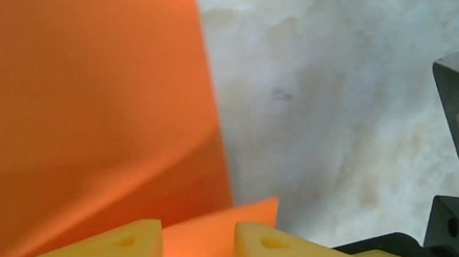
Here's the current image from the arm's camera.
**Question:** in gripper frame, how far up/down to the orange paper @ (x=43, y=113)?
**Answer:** Move the gripper 23 millimetres up.

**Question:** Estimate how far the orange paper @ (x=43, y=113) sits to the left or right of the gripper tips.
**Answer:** Roughly 38 millimetres to the left.

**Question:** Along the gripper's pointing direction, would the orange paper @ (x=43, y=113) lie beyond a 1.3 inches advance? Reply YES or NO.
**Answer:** NO

